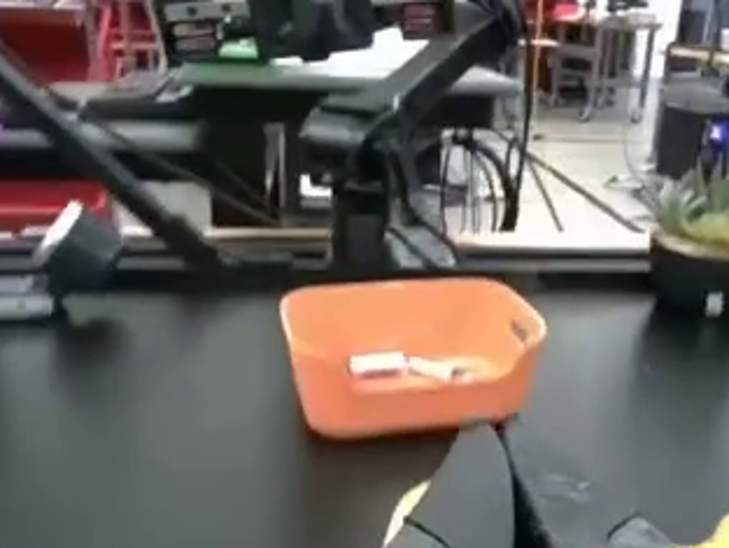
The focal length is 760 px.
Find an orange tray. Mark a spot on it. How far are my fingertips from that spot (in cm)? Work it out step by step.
Where the fingertips would meet: pixel (479, 462), depth ≈ 10.9 cm
Orange tray: pixel (411, 350), depth ≈ 54.0 cm
Ahead = object depth - fingertip depth = 54.0 - 10.9 = 43.1 cm
Right of the fingertips ≈ -0.7 cm
Down from the fingertips ≈ -0.5 cm
Total distance = √(ahead² + right² + down²) = √(43.1² + (-0.7)² + (-0.5)²) = 43.1 cm
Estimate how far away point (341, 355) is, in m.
0.53
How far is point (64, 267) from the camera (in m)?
0.58
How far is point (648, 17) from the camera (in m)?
4.06
